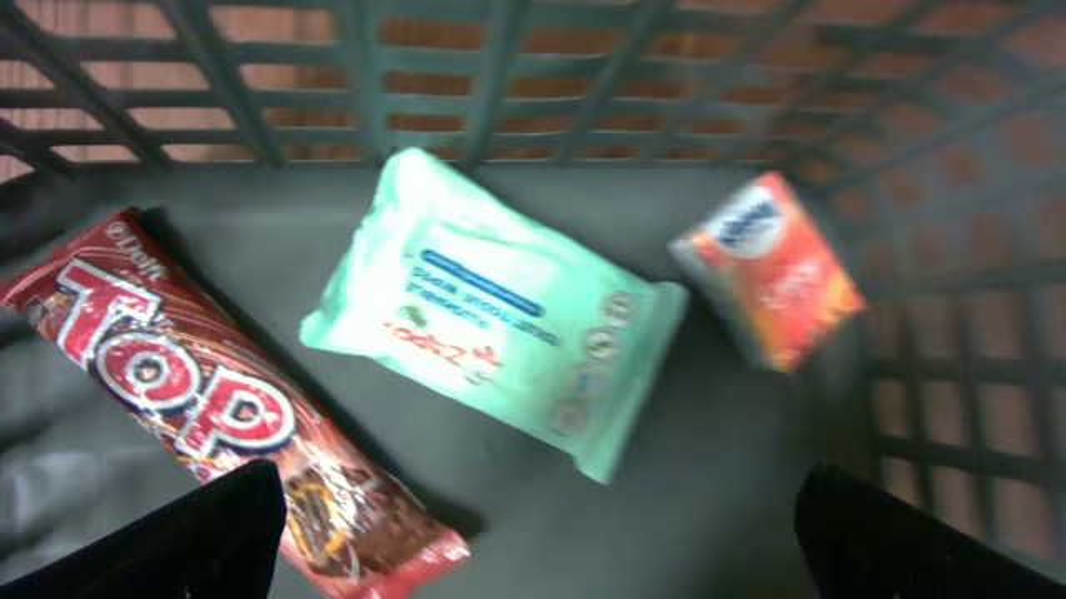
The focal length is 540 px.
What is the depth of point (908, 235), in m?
0.222
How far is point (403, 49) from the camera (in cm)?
13.9
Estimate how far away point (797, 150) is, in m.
0.228
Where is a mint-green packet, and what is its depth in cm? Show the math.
Location: (468, 297)
Opposite edges: (354, 243), (651, 381)
Size in the image = √((651 − 354)² + (381 − 243)²) = 327 px
True size ≈ 12.9 cm
Depth = focal length × true size / size in the image = 540 × 12.9 / 327 = 21.3 cm
